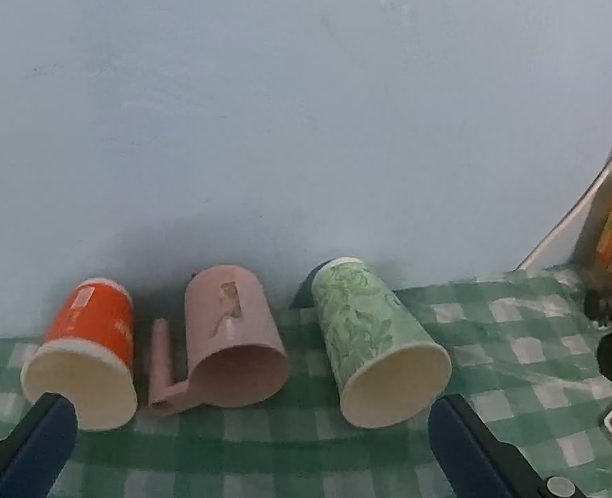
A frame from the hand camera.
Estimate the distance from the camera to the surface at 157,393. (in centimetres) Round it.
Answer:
Its depth is about 30 cm.
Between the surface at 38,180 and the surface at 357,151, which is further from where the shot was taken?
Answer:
The surface at 357,151, I'd say.
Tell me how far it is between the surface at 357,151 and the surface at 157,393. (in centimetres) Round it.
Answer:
I'd say 25 cm.
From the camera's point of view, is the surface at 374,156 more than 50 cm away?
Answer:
no
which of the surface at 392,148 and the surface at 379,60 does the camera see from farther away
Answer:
The surface at 392,148.
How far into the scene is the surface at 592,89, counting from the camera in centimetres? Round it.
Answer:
It's roughly 35 cm from the lens.
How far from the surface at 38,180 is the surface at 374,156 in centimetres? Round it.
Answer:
Estimated: 27 cm.
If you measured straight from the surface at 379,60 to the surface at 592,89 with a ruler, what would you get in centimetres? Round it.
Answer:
Close to 26 cm.
